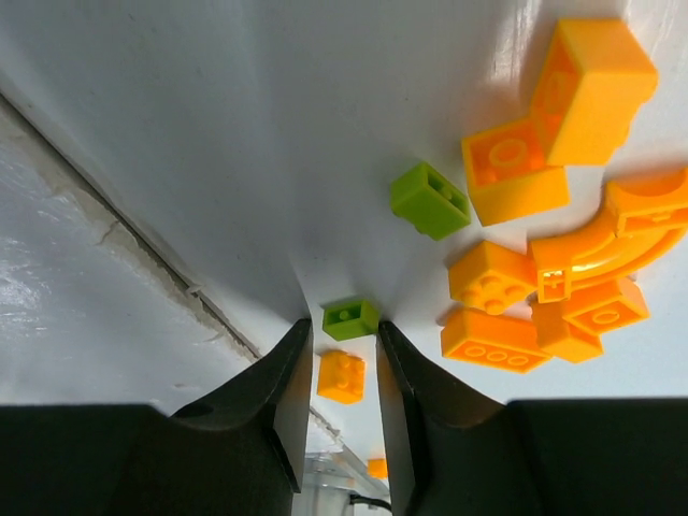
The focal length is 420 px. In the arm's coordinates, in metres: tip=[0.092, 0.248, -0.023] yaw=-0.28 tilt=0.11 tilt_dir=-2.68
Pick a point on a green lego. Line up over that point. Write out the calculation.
Green lego: at (426, 199)
Going straight down, the gripper lands at: (343, 324)
Gap right in the image ≈ 0.018 m
Gap up in the image ≈ 0.070 m
Image right, in the arm's axes = (cos(yaw), sin(yaw)) = (cos(-0.28), sin(-0.28)) = (0.961, -0.276)
Image up, in the arm's axes = (-sin(yaw), cos(yaw)) = (0.276, 0.961)
Move = gap right · image right + gap up · image up = 0.018 · (0.961, -0.276) + 0.070 · (0.276, 0.961) = (0.037, 0.062) m
Target = tip + move = (0.092, 0.248) + (0.037, 0.062) = (0.129, 0.310) m
Distance to move = √(0.037² + 0.062²) = 0.072 m
Lined up already (within 0.02 m)? 0.072 ≥ 0.02, so no
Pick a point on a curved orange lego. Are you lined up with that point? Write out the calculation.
Curved orange lego: at (641, 220)
Going straight down, the gripper lands at: (343, 324)
Gap right in the image ≈ 0.064 m
Gap up in the image ≈ 0.068 m
Image right, in the arm's axes = (cos(yaw), sin(yaw)) = (cos(-0.28), sin(-0.28)) = (0.961, -0.276)
Image up, in the arm's axes = (-sin(yaw), cos(yaw)) = (0.276, 0.961)
Move = gap right · image right + gap up · image up = 0.064 · (0.961, -0.276) + 0.068 · (0.276, 0.961) = (0.080, 0.048) m
Target = tip + move = (0.092, 0.248) + (0.080, 0.048) = (0.172, 0.296) m
Distance to move = √(0.080² + 0.048²) = 0.093 m
Lined up (within 0.02 m)? 0.093 ≥ 0.02, so no
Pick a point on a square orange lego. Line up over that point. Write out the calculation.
Square orange lego: at (476, 338)
Going straight down, the gripper lands at: (343, 324)
Gap right in the image ≈ 0.041 m
Gap up in the image ≈ 0.016 m (measured parallel to the ground, though from here the point appears below the landing spot)
Image right, in the arm's axes = (cos(yaw), sin(yaw)) = (cos(-0.28), sin(-0.28)) = (0.961, -0.276)
Image up, in the arm's axes = (-sin(yaw), cos(yaw)) = (0.276, 0.961)
Move = gap right · image right + gap up · image up = 0.041 · (0.961, -0.276) + 0.016 · (0.276, 0.961) = (0.044, 0.004) m
Target = tip + move = (0.092, 0.248) + (0.044, 0.004) = (0.136, 0.252) m
Distance to move = √(0.044² + 0.004²) = 0.044 m
Lined up already (within 0.02 m)? 0.044 ≥ 0.02, so no
